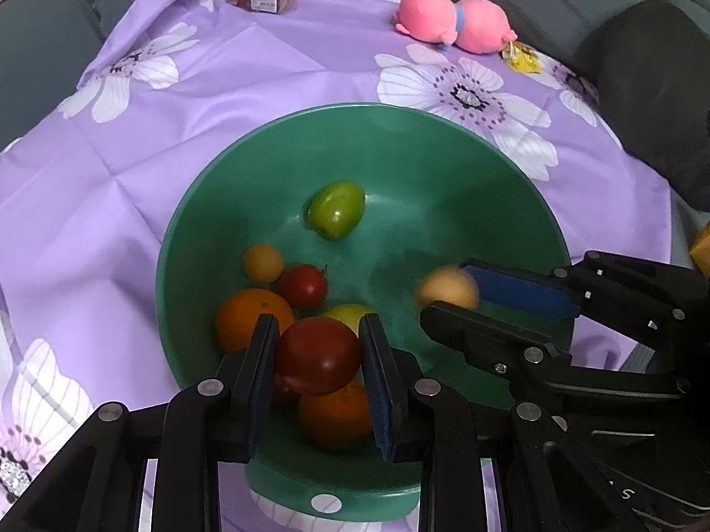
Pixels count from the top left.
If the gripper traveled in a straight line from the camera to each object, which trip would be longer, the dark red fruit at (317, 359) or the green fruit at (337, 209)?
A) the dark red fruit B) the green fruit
B)
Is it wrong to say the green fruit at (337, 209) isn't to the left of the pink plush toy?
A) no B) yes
B)
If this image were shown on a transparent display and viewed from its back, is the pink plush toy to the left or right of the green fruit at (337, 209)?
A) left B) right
A)
